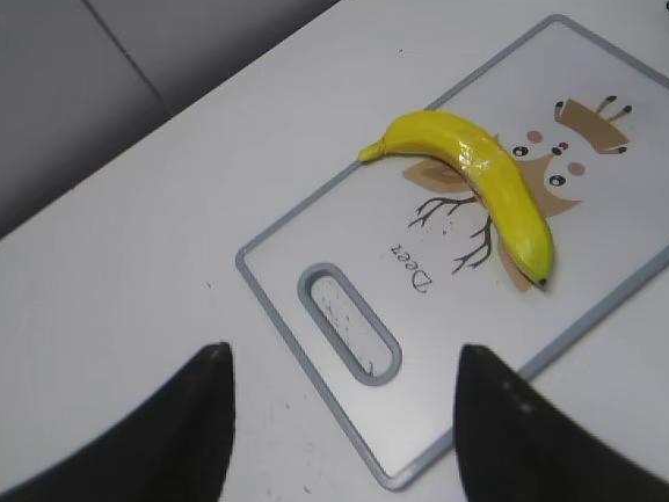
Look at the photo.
- please estimate depth for the spot at <0, 142>
[millimeters] Return JSON.
- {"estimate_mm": 559}
- How far is the spot at <108, 130> from me, looking through this camera? [millimeters] Return JSON.
- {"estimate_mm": 615}
- Depth of the spot at <116, 383> from the viewer? [millimeters] Return JSON.
- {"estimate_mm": 486}
- Let me know the depth of the spot at <140, 471>. [millimeters] Return JSON.
- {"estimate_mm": 74}
